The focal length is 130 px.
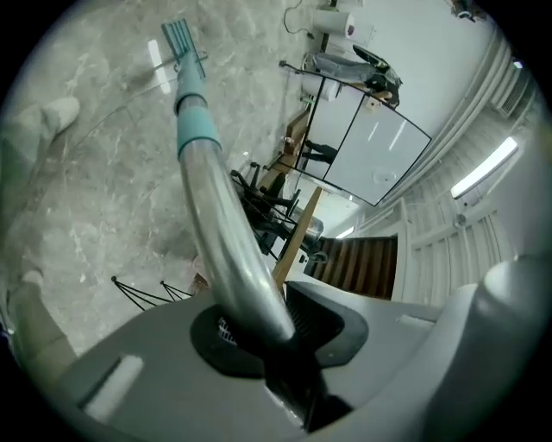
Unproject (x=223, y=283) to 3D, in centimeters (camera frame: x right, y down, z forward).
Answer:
(-2.8, 3.5, 6.4)

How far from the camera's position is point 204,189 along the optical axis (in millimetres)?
72

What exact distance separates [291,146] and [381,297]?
10.337ft

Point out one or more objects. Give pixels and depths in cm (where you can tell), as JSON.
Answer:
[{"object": "teal collar", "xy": [197, 128]}, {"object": "silver pole", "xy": [227, 243], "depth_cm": 6.9}]

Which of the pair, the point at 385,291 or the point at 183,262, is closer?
the point at 183,262

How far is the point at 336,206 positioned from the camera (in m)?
4.220

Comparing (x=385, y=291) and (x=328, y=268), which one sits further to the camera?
(x=328, y=268)

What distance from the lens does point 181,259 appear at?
0.974 metres

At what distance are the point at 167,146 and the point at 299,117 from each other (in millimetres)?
2378

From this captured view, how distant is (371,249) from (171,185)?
3.473 meters

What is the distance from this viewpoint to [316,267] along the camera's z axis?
131.55 inches

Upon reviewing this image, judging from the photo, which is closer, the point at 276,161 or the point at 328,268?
the point at 276,161

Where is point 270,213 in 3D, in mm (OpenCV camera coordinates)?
(-53, -59, 1262)

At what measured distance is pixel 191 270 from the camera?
3.863ft

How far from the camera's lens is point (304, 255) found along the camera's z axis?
8.228ft

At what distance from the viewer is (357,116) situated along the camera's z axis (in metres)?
1.062

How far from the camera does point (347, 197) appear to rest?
12.351 feet

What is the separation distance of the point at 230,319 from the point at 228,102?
3.551 ft
